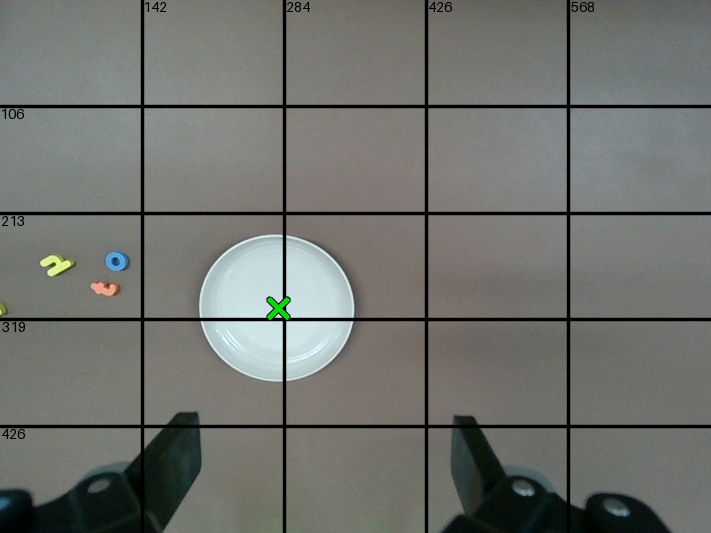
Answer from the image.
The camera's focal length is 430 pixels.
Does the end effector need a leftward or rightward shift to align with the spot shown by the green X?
left
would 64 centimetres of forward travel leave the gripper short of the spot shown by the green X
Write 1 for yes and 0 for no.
0
